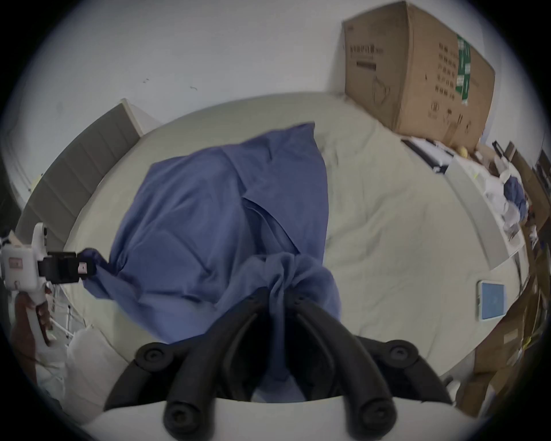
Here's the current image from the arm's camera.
<question>Is it more than 100 mm from the camera to the surface at x=152, y=255? True or false?</question>
<answer>true</answer>
<question>depth from camera for the surface at x=143, y=210
[millimeters] Digits only.</question>
<answer>293</answer>
<question>does the surface at x=397, y=152 sit closer to the lens than the surface at x=156, y=149 does
True or false?</question>
<answer>true</answer>
